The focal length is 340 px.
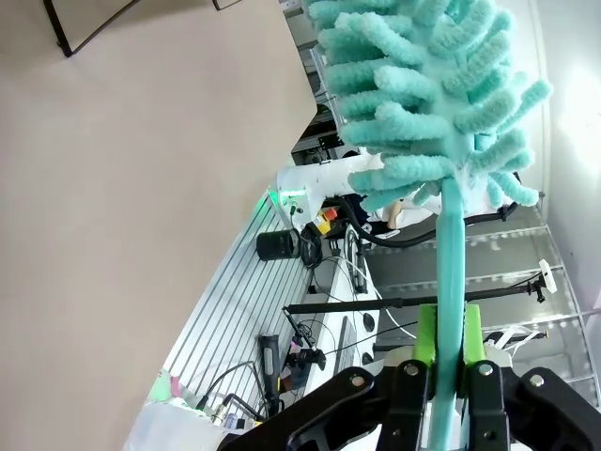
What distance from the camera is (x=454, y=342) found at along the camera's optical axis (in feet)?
0.36

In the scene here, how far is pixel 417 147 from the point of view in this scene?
13.0cm

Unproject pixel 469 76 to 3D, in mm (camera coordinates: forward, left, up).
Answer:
(113, -64, 66)

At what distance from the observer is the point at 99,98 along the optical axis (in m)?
0.35

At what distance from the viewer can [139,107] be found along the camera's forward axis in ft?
1.42

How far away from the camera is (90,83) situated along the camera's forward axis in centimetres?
33.3

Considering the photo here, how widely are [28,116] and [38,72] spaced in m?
0.06

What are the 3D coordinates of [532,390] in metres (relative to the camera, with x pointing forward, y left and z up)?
(0.081, -0.069, -0.045)

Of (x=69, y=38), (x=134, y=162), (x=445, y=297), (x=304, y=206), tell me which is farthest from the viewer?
(x=304, y=206)

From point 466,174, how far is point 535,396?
0.09m

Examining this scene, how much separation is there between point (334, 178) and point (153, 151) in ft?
2.29

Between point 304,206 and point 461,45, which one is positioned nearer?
point 461,45

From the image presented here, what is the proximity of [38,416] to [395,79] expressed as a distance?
37.5cm

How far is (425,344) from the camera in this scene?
0.373 feet

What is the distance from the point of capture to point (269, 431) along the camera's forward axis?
82mm

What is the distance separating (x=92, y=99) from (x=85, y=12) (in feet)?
0.44

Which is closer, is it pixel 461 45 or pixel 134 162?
pixel 461 45

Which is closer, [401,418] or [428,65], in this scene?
[401,418]

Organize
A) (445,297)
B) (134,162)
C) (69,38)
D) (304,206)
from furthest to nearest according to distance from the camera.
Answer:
(304,206) > (134,162) > (69,38) > (445,297)

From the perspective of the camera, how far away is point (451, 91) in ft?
0.39

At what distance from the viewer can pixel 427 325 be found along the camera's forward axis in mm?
122

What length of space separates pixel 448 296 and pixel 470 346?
0.02 meters

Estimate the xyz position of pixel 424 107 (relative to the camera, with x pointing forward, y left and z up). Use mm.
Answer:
(125, -48, 55)
